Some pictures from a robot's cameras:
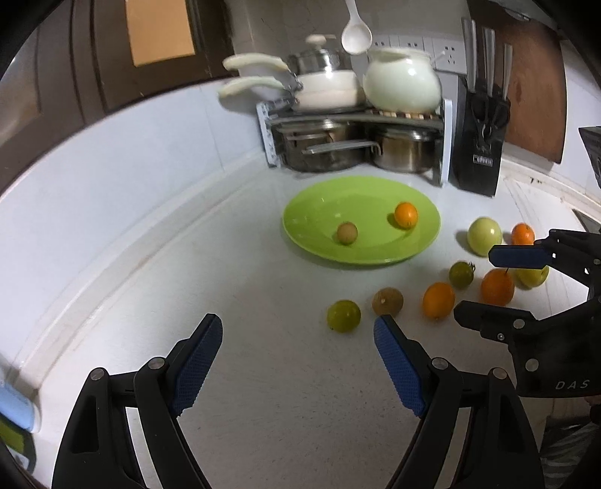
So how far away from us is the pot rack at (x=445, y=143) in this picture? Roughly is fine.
Roughly 30 cm.
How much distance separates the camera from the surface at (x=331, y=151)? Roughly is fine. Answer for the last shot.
Roughly 40 cm.
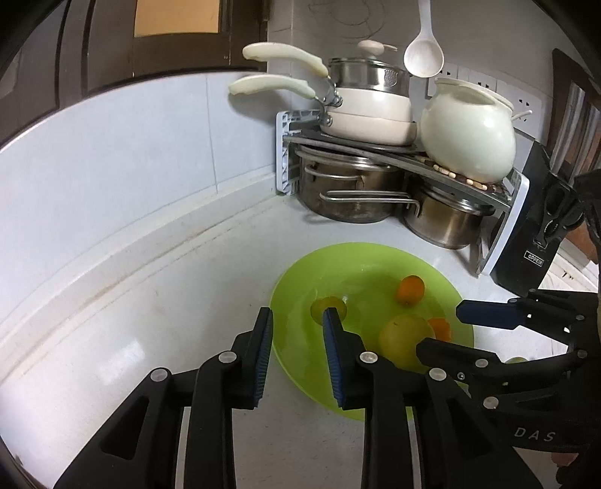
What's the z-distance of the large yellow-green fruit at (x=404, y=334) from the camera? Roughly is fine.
Roughly 16 cm.
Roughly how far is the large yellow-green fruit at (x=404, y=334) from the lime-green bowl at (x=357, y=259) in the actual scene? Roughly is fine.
Roughly 14 cm.
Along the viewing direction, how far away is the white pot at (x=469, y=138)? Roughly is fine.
Roughly 20 cm.
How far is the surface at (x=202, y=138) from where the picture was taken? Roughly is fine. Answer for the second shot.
Roughly 29 cm.
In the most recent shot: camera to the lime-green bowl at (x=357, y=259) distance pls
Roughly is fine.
Roughly 29 cm.
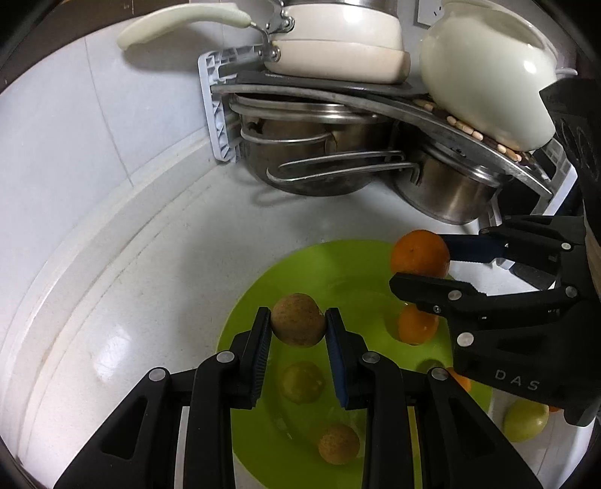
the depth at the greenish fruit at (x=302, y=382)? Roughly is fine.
Roughly 13 cm.
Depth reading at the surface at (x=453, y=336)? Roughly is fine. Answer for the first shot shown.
Roughly 17 cm.
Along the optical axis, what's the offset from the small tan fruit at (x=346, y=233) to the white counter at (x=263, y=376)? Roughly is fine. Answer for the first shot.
Roughly -9 cm.
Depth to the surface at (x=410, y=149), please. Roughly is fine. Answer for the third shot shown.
Roughly 22 cm.
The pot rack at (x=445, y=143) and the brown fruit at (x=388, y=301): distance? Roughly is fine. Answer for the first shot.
Roughly 31 cm.
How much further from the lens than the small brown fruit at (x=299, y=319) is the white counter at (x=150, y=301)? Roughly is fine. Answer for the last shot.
Roughly 8 cm.
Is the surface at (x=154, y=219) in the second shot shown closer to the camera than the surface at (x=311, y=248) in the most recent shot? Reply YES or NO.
NO.
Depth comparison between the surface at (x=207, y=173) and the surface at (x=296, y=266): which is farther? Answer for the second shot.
The surface at (x=207, y=173).
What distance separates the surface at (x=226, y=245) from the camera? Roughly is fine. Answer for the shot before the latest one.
Roughly 33 cm.
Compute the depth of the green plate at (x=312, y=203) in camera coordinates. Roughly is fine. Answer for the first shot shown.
Roughly 36 cm.
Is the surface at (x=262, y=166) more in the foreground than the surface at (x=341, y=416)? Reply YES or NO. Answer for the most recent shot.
NO.
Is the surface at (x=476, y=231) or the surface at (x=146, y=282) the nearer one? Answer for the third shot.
The surface at (x=146, y=282).
